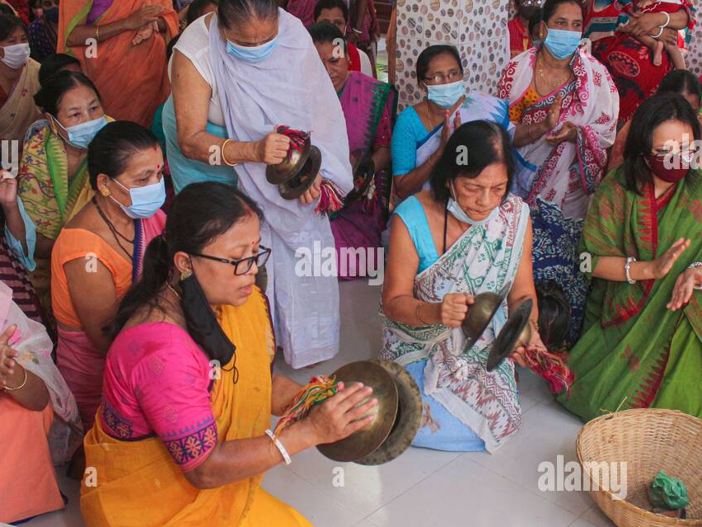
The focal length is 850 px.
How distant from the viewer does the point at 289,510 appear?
8.90 ft

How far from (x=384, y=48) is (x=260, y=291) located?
9.47 m

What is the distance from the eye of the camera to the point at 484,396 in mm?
3329

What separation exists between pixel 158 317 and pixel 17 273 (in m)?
1.53

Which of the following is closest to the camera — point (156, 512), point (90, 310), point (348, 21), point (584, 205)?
point (156, 512)

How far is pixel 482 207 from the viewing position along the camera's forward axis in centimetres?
311

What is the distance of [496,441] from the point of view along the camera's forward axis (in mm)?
3333

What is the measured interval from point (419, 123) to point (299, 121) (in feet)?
2.74

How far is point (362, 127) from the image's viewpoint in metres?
4.83

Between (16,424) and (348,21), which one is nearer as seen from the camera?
(16,424)

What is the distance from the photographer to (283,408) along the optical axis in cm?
270

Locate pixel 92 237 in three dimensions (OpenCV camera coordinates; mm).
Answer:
(-883, -87, 2882)

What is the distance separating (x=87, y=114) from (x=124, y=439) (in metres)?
1.71

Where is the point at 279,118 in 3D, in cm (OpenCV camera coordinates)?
(-30, -62, 363)

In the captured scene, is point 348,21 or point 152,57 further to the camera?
point 348,21

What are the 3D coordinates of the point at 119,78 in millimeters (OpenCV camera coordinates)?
(-1336, -1065, 4918)

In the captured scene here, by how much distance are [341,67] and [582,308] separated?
192cm

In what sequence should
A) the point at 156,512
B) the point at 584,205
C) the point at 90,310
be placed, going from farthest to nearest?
1. the point at 584,205
2. the point at 90,310
3. the point at 156,512

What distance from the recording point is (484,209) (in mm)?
3123

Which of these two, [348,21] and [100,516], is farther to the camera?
[348,21]

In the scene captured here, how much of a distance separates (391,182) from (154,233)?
2159 mm

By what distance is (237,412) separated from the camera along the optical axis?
8.00 ft

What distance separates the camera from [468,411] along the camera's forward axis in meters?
3.32
